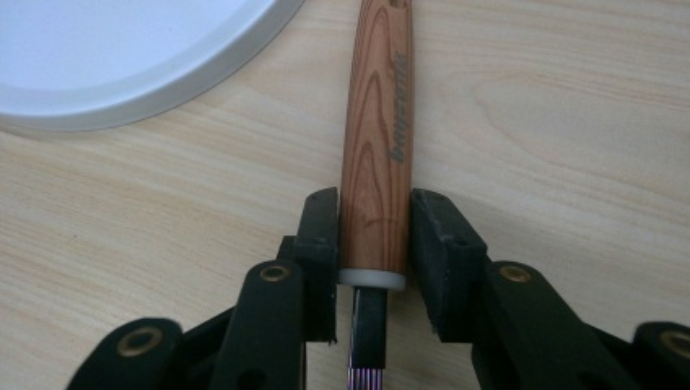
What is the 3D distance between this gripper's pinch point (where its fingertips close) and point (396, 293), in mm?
24

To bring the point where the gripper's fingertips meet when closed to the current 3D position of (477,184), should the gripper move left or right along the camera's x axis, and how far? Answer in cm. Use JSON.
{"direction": "right", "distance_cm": 3.6}

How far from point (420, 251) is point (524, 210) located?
0.165ft

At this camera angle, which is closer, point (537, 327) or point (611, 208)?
point (537, 327)

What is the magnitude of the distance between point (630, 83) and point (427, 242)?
0.101m

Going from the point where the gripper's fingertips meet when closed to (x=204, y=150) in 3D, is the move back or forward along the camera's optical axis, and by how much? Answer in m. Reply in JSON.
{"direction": "forward", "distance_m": 0.023}

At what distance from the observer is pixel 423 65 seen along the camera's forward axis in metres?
0.131

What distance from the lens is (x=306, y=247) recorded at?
7.3 centimetres

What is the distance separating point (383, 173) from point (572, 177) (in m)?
0.070

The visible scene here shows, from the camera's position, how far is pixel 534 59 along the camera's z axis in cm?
12.7

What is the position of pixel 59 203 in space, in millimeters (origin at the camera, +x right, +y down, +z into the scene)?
(-112, 3, 138)

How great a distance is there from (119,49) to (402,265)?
13.7 centimetres

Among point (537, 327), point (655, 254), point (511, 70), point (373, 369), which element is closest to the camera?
point (537, 327)

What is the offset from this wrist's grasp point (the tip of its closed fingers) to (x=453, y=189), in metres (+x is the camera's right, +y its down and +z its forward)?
(0.028, -0.010, 0.007)

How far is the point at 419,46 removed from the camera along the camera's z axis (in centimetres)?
13.4

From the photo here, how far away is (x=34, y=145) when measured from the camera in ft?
0.479

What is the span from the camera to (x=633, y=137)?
115mm

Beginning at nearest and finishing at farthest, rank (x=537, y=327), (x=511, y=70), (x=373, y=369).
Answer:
1. (x=537, y=327)
2. (x=373, y=369)
3. (x=511, y=70)

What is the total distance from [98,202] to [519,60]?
16.7 centimetres

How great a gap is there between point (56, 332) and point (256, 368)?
0.122 meters

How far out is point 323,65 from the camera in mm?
137

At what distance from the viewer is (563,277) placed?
108 mm

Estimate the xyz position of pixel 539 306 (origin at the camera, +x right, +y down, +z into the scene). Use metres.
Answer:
(0.033, 0.019, 0.060)

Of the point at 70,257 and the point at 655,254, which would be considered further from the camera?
the point at 70,257

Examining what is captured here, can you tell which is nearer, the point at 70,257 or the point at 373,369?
the point at 373,369

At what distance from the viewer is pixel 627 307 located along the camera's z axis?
0.341ft

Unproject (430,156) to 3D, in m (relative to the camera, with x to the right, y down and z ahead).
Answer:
(0.030, -0.014, 0.123)
